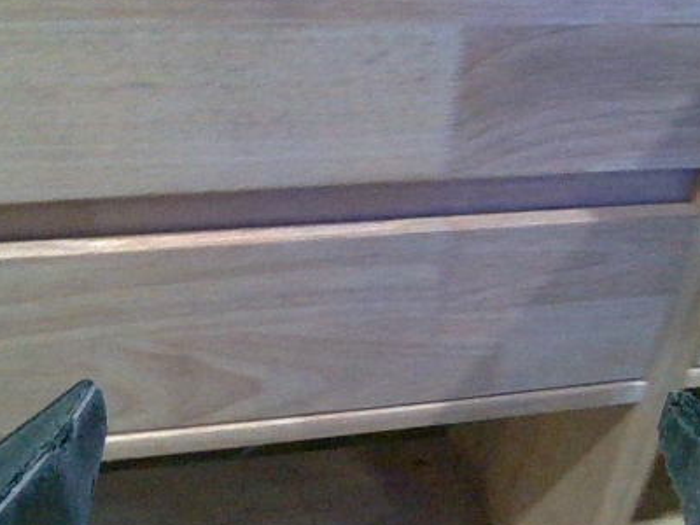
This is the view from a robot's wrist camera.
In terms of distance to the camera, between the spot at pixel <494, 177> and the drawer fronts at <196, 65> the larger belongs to the spot at pixel <494, 177>.
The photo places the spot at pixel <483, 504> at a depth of 797 mm.
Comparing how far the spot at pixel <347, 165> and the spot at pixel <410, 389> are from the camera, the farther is the spot at pixel <410, 389>.
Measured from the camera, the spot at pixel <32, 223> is 347 mm away.
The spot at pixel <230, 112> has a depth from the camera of 330 mm.
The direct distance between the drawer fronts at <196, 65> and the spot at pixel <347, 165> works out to 90 mm.
